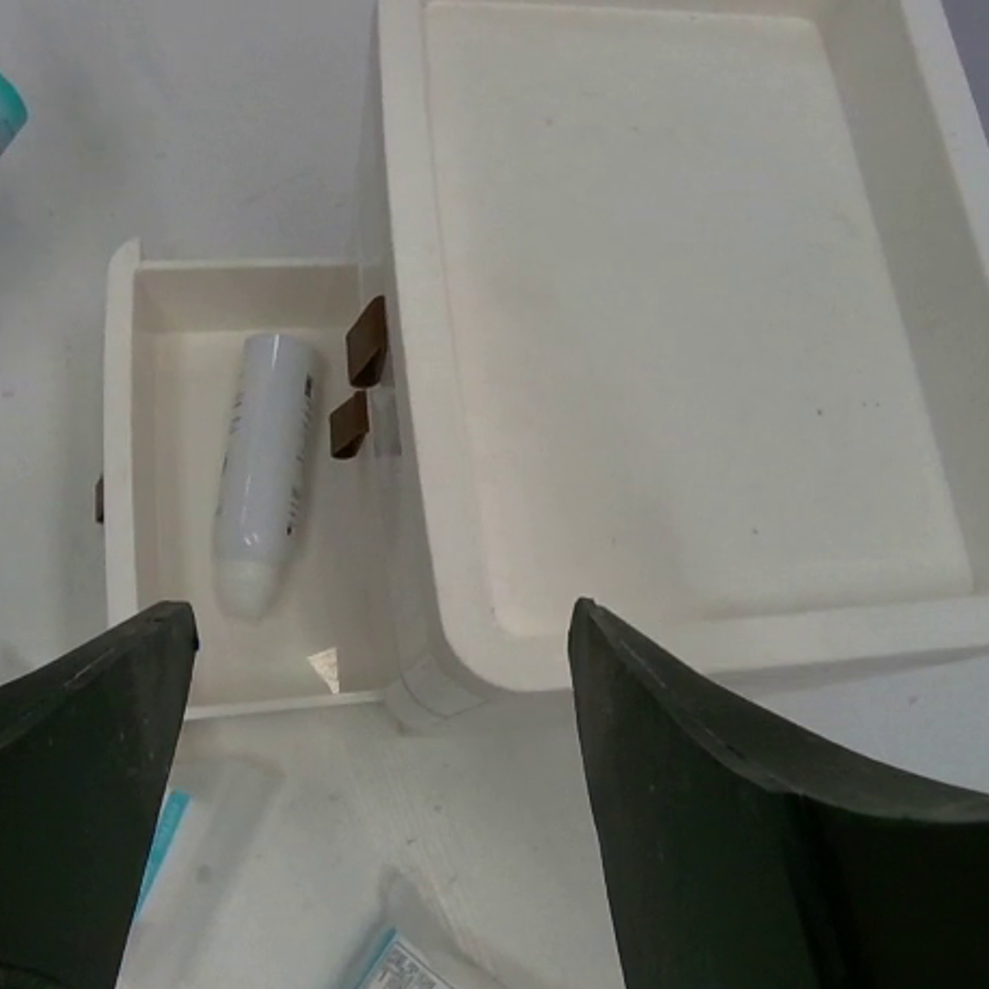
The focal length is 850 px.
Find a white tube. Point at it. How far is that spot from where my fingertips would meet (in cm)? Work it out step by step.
Where the fingertips would meet: pixel (381, 625), depth ≈ 14.9 cm
White tube: pixel (271, 422), depth ≈ 46.5 cm
Ahead = object depth - fingertip depth = 46.5 - 14.9 = 31.6 cm
Right of the fingertips ≈ -7.4 cm
Down from the fingertips ≈ -7.6 cm
Total distance = √(ahead² + right² + down²) = √(31.6² + (-7.4)² + (-7.6)²) = 33.3 cm
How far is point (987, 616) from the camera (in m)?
0.237
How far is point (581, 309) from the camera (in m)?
0.282
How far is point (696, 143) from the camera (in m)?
0.310
